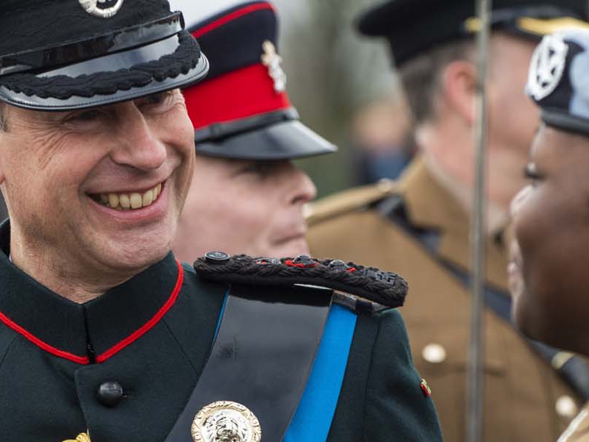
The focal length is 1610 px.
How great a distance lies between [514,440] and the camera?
4.32 m

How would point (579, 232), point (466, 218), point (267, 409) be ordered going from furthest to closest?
1. point (466, 218)
2. point (267, 409)
3. point (579, 232)

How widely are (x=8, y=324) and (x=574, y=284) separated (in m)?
1.06

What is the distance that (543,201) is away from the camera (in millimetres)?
2046

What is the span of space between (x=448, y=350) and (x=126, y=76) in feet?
6.73

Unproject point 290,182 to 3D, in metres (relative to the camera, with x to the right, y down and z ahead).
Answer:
(-0.01, -0.09, 3.87)

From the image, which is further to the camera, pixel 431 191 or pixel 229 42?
pixel 431 191

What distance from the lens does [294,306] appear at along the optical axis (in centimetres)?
267

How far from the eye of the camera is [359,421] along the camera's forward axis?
2.55m

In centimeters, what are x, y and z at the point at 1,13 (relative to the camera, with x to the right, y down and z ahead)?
(-47, -34, 265)

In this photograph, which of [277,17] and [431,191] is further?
[431,191]

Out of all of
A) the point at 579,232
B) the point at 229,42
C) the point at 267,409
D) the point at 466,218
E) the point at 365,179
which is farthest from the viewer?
the point at 365,179

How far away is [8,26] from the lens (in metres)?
2.65

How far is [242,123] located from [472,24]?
1358 millimetres

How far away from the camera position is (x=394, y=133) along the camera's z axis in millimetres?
16890

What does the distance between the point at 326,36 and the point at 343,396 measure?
24.2 meters

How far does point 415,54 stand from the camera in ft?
16.7

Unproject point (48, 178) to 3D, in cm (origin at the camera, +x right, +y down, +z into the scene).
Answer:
(-40, -7, 268)

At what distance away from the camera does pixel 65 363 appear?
2.60 metres

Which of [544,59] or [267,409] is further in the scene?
[267,409]

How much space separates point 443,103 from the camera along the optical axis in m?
4.94

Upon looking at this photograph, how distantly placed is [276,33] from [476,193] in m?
0.63

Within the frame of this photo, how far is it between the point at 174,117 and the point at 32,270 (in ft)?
1.15
